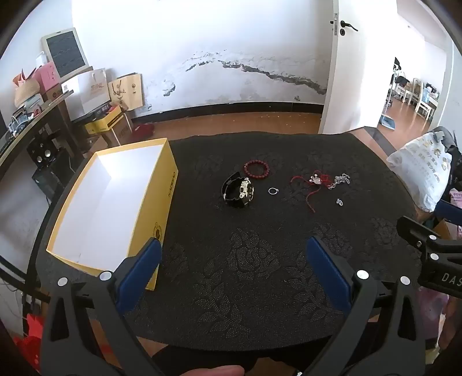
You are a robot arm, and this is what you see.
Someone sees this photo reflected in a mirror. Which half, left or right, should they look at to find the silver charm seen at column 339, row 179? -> left
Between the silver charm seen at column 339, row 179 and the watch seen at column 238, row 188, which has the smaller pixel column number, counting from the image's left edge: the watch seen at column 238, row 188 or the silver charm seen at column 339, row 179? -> the watch
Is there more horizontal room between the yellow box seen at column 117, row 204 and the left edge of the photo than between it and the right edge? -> no
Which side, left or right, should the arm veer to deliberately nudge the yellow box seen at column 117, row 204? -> left
